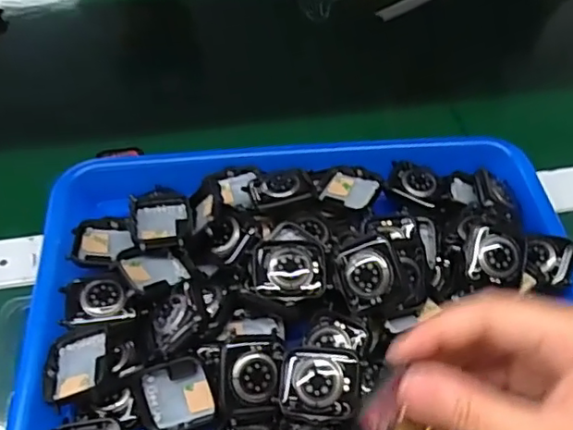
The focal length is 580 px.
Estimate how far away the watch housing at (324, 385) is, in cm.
29.4
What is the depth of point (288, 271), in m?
0.32
